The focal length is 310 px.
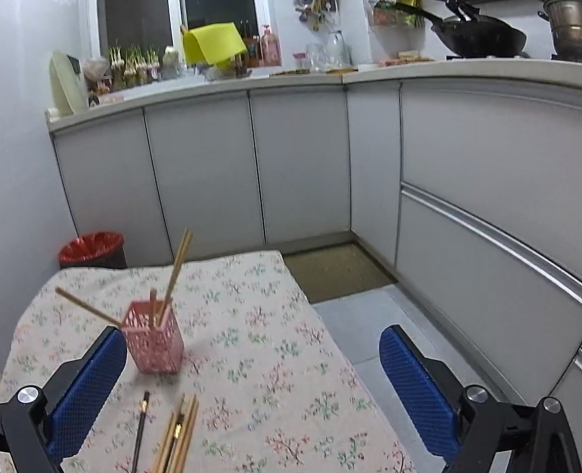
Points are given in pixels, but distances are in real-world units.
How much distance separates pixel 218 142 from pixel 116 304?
0.73 m

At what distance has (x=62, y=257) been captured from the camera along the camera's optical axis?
853 mm

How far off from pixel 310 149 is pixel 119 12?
142.8 centimetres

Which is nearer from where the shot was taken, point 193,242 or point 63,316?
point 63,316

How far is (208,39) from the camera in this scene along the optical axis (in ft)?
3.72

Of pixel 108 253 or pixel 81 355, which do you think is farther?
pixel 108 253

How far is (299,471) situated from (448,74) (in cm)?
79.7

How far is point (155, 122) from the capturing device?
3.311 feet

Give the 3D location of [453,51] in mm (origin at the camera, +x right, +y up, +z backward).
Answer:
(547, 596, -783)

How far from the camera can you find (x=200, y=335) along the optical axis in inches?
19.84

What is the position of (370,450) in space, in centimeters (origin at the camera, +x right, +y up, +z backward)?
(10.0, -24.6, -29.3)

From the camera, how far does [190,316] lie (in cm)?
55.2

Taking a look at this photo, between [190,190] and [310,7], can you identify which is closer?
[190,190]

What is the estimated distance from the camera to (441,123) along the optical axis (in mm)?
700

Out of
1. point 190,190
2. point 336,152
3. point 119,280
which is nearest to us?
point 119,280

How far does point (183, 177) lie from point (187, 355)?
32.14 inches

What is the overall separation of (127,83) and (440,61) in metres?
1.51

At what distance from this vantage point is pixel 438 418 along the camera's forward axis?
69 millimetres

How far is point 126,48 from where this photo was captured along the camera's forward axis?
52.47 inches

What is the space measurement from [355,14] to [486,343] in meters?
1.58

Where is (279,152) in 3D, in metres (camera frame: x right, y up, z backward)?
(-0.040, 0.328, -1.188)

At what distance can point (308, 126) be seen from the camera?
117.8 centimetres

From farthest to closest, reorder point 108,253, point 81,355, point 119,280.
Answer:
point 108,253 → point 119,280 → point 81,355
